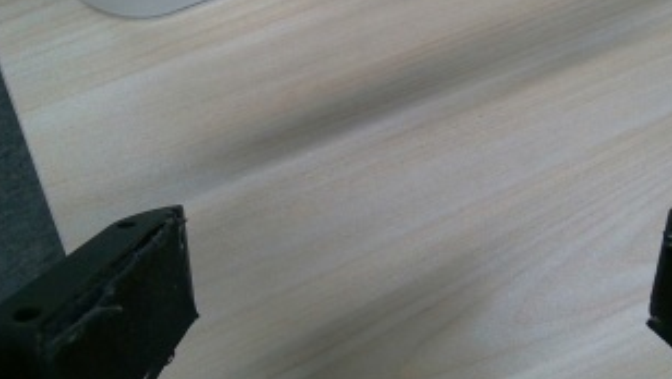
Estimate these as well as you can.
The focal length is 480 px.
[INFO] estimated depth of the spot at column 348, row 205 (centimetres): 14.9
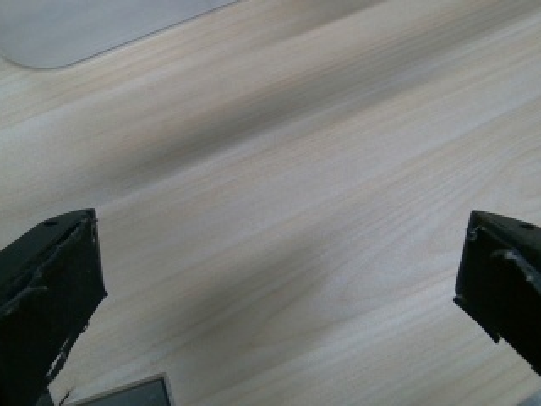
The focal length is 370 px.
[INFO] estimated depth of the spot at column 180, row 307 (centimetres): 14.0
